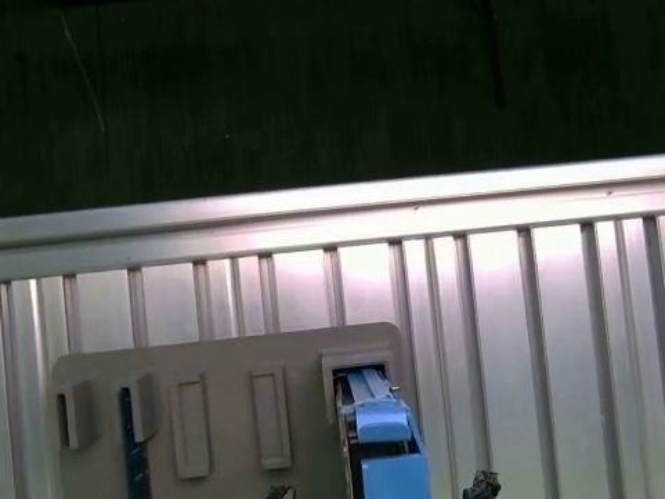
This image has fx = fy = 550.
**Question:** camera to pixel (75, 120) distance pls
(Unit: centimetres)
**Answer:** 116.2 centimeters

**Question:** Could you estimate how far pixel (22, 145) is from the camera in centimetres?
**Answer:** 116.1 centimeters

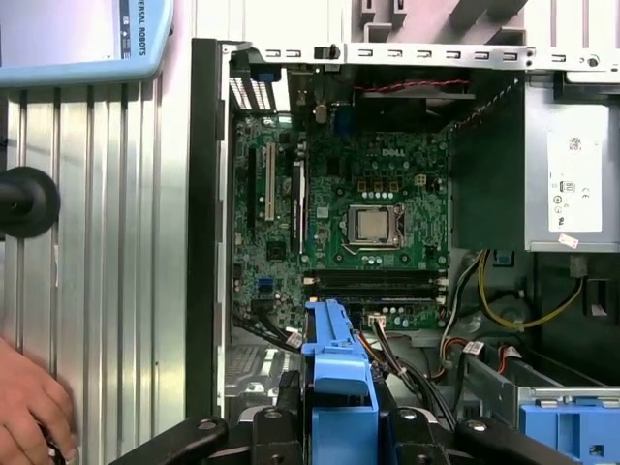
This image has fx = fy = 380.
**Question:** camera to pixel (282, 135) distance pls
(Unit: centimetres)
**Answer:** 43.5 centimeters

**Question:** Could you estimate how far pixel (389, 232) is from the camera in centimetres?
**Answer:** 43.2 centimeters

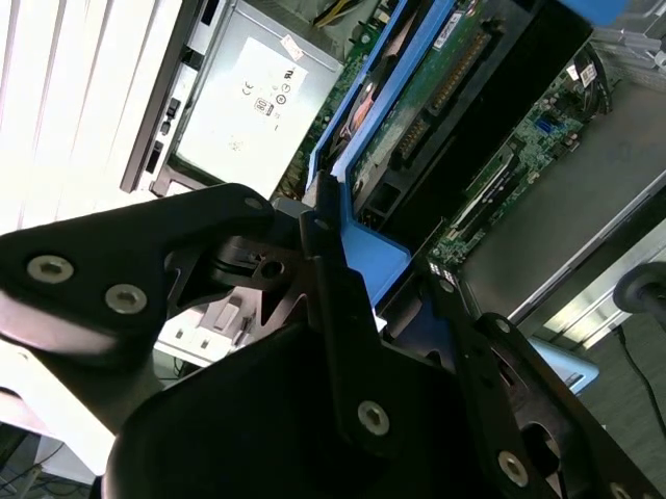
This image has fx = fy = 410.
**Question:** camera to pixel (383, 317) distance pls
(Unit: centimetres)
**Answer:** 13.2 centimeters

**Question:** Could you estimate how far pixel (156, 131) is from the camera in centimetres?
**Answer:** 28.1 centimeters

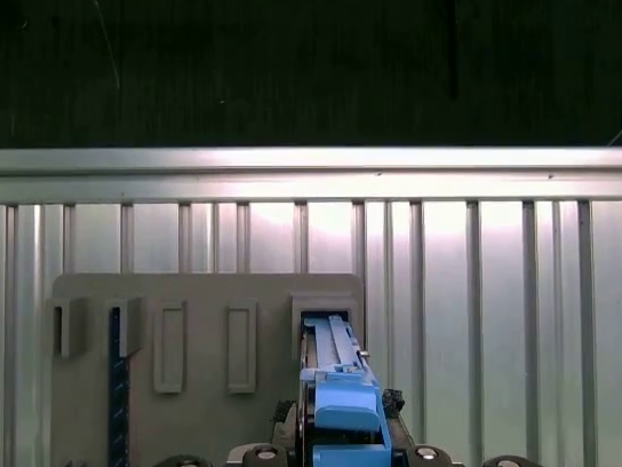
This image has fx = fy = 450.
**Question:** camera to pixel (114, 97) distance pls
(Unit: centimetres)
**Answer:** 110.7 centimeters

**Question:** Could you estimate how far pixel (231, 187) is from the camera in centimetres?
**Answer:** 30.9 centimeters

